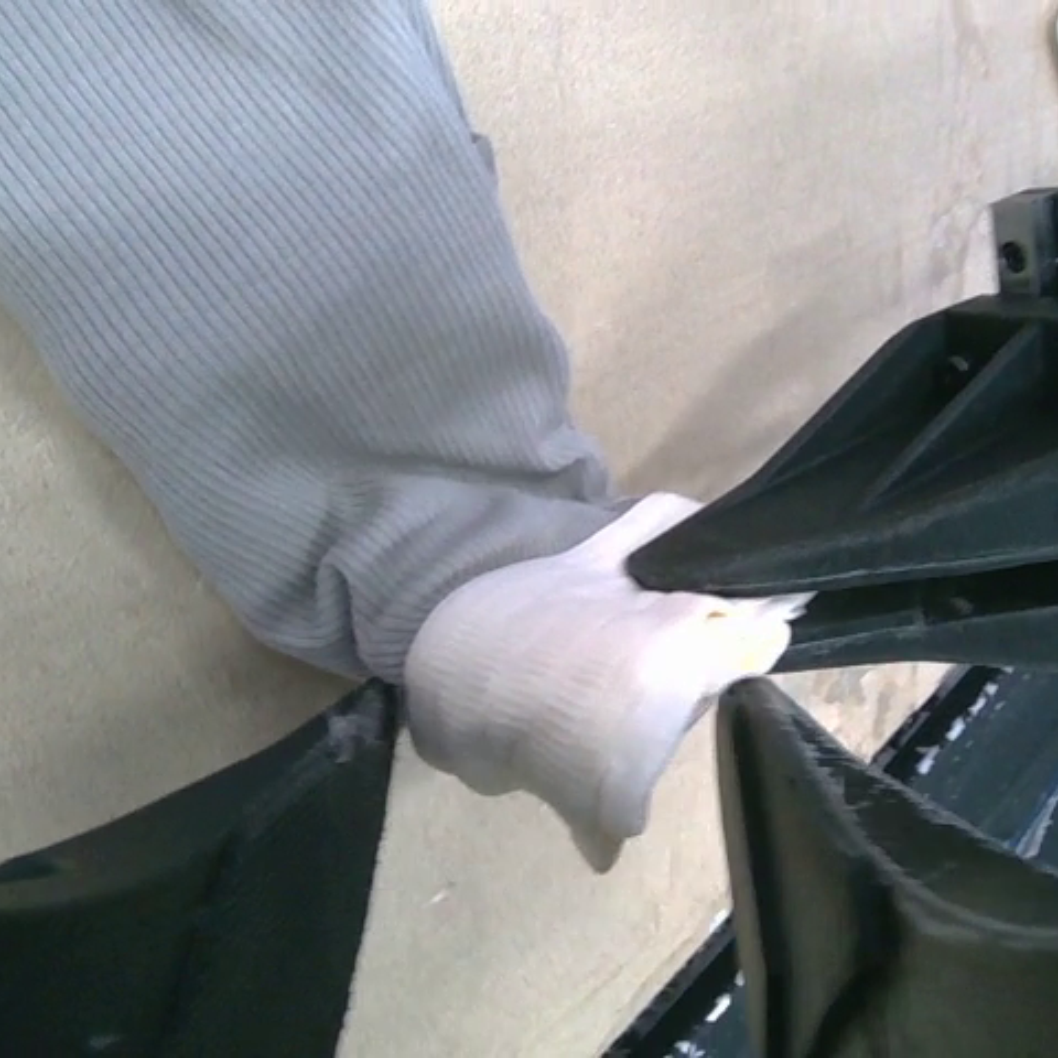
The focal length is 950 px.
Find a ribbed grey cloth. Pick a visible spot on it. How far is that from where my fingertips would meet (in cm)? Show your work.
Where the fingertips would meet: at (576, 699), depth ≈ 14.8 cm
Ribbed grey cloth: at (201, 170), depth ≈ 12.5 cm
Forward = object depth − fingertip depth = 12.5 − 14.8 = -2.3 cm
Right of the fingertips ≈ -4.9 cm
Down from the fingertips ≈ -7.4 cm
Total distance = √(forward² + right² + down²) = √((-2.3)² + (-4.9)² + (-7.4)²) = 9.2 cm
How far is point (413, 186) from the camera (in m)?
0.141
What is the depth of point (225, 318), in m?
0.128
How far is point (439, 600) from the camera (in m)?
0.145
